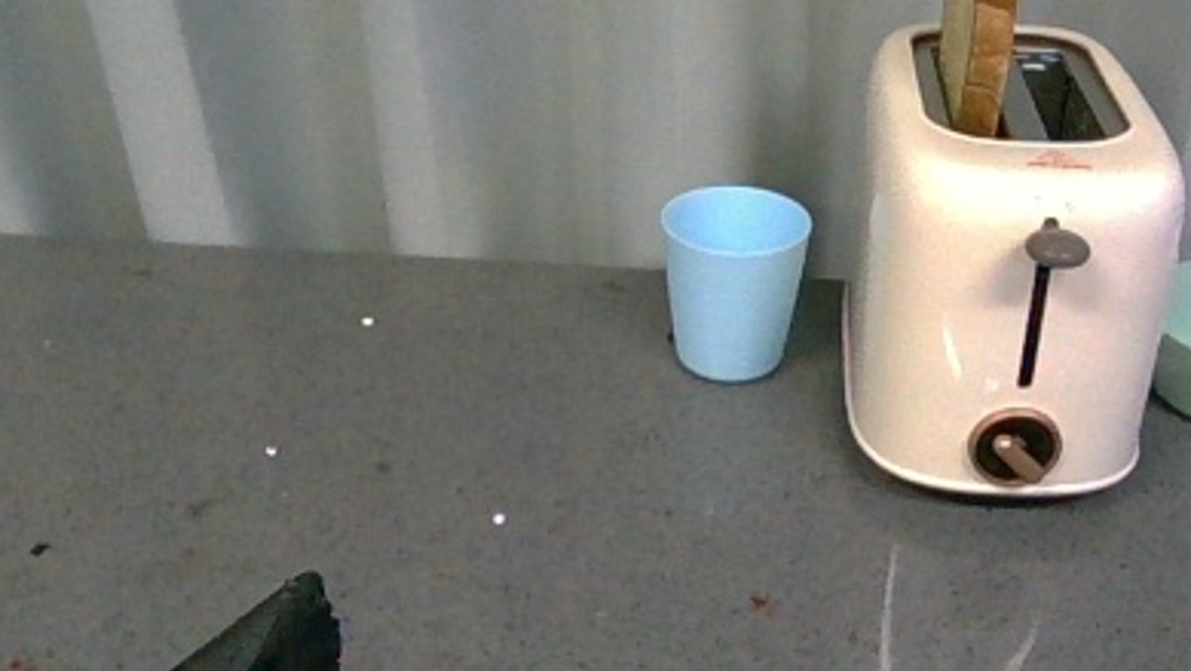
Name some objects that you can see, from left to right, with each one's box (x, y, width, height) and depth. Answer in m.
1. blue cup: [661, 187, 150, 196], 0.585 m
2. cream toaster: [842, 25, 343, 474], 0.483 m

